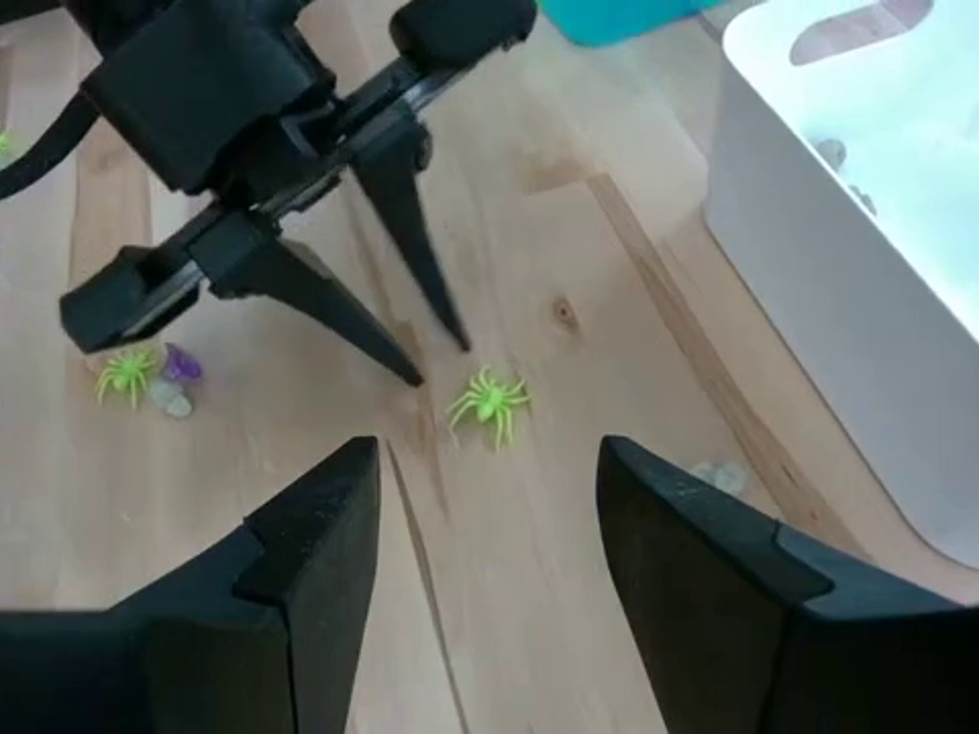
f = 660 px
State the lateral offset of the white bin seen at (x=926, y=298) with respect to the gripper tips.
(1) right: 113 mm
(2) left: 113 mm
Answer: 1
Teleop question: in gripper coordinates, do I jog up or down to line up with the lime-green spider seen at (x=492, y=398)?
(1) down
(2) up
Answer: 1
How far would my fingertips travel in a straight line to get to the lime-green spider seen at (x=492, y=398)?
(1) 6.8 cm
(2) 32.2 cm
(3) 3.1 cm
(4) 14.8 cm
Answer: 4
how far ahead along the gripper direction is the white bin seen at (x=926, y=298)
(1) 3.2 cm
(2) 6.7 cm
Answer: 2
